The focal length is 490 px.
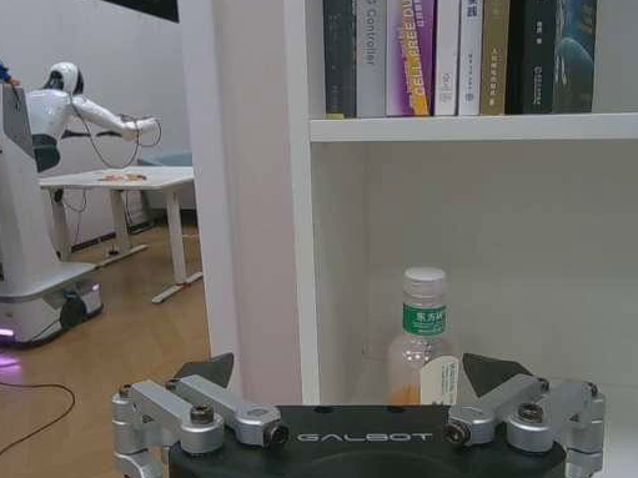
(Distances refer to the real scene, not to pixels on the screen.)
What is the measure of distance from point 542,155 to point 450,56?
214 mm

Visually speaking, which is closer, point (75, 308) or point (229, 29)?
point (229, 29)

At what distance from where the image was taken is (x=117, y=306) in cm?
277.1

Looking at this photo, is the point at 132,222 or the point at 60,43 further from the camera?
the point at 132,222

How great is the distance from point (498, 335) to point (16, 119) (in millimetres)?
2309

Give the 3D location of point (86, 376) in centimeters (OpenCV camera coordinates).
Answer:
(-96.1, 56.9, 202.3)

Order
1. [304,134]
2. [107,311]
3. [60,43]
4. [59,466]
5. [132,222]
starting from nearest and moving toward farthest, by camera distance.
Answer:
[304,134]
[59,466]
[107,311]
[60,43]
[132,222]

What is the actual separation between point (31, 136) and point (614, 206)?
7.975 feet

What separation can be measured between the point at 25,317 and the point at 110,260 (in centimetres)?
137.9

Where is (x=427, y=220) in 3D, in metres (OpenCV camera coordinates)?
(0.134, -0.023, 0.607)

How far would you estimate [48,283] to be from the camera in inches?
92.68

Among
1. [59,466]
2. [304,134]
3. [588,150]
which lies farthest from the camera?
[59,466]

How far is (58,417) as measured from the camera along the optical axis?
1.745 meters

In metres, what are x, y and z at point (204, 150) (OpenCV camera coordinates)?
(-0.155, -0.120, 0.667)

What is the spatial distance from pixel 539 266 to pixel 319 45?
0.367 metres

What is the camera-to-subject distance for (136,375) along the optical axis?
200.8 cm

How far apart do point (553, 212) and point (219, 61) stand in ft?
1.479

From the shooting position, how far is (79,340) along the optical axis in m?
2.356

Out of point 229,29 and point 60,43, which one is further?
point 60,43

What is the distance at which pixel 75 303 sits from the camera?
248.7 centimetres

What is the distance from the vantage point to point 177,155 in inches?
188.10

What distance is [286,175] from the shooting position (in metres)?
0.648

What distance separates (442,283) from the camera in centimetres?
42.0
